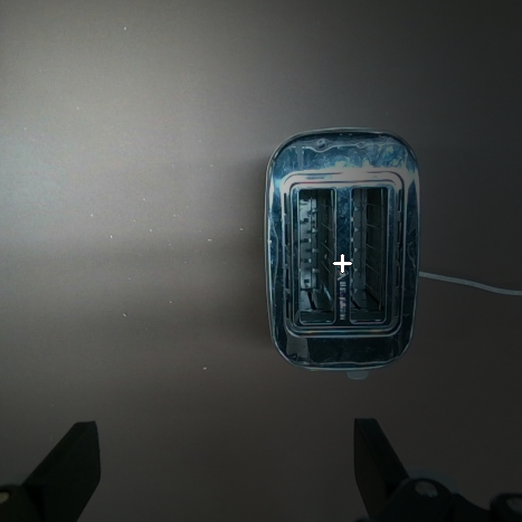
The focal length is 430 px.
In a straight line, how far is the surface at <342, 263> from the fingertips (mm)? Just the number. 306
